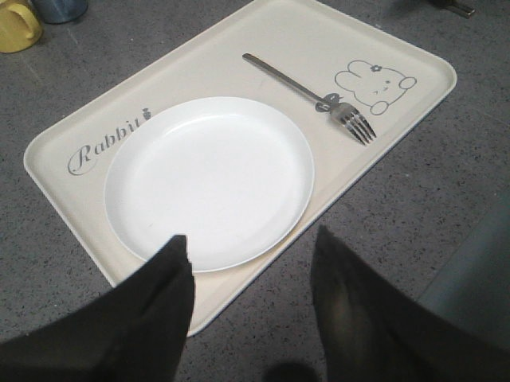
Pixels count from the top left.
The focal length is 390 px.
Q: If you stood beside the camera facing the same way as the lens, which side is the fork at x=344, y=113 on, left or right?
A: right
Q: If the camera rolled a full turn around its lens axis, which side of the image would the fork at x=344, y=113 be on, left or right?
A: right
